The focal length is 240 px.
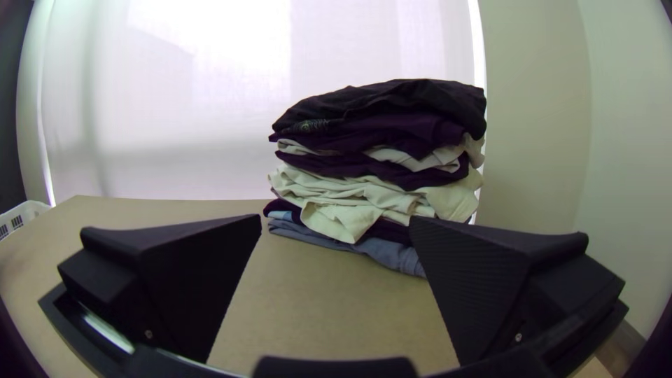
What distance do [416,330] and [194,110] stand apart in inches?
26.18

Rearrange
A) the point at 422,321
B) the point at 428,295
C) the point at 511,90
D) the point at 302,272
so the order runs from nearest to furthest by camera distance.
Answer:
the point at 422,321 → the point at 428,295 → the point at 302,272 → the point at 511,90

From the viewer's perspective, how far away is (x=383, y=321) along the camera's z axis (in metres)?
0.203

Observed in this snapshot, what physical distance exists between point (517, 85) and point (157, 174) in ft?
3.430

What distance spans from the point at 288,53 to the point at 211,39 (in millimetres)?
226

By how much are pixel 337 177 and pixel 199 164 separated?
1.453ft

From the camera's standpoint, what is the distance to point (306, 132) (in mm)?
342

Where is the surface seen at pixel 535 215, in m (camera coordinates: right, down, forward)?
(0.493, 0.138, 0.434)

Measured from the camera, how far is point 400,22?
0.571 meters

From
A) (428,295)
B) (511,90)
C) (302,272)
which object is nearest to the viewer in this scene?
(428,295)

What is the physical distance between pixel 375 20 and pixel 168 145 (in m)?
0.672

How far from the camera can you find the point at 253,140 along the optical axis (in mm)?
590

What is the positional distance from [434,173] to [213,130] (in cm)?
54.3

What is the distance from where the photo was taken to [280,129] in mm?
381

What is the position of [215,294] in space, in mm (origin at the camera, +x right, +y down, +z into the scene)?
(-41, 45, 64)

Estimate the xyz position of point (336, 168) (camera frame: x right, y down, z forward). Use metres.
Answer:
(0.000, 0.011, 0.343)

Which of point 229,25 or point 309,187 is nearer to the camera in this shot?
point 309,187

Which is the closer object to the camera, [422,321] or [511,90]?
[422,321]

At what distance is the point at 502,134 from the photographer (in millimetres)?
555

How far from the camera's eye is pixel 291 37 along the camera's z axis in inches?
21.66

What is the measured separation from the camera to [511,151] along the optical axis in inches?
20.52

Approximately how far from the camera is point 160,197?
1.910 ft

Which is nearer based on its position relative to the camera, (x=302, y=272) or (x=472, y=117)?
(x=472, y=117)
